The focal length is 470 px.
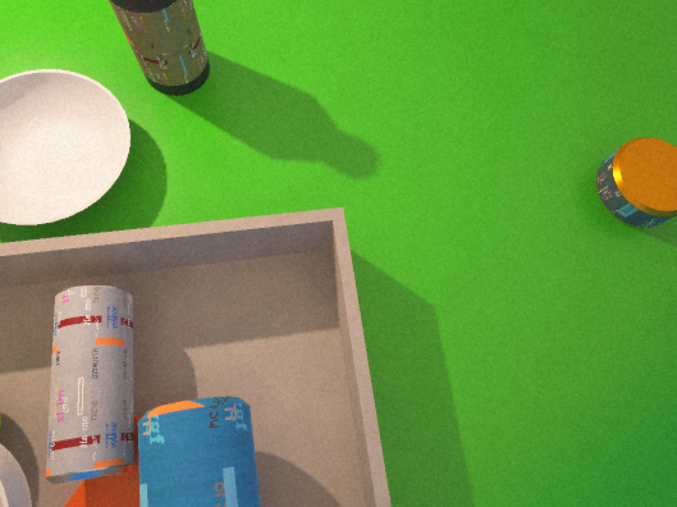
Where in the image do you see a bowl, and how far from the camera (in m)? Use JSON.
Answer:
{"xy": [37, 146], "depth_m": 0.447}

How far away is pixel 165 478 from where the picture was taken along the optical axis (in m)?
0.276

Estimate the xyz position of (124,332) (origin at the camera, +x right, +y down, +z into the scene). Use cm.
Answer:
(-15.7, 5.8, 34.5)

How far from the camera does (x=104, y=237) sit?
0.350 m

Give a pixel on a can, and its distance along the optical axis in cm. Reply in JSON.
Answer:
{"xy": [646, 182], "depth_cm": 44.5}

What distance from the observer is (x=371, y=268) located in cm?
43.6

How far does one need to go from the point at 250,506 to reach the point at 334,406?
0.120 metres

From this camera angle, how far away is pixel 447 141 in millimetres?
485

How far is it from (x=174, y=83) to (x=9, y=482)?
356 millimetres

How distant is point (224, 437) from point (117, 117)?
1.019ft

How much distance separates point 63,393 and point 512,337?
0.362 meters

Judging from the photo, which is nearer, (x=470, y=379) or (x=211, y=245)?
(x=211, y=245)

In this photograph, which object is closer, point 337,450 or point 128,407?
point 128,407

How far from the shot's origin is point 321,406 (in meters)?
0.391

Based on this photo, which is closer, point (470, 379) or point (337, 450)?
point (337, 450)

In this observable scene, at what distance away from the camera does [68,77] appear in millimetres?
441

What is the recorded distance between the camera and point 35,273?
0.383 m

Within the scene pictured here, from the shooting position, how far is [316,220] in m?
0.366

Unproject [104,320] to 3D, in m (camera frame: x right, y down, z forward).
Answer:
(-0.167, 0.048, 0.335)
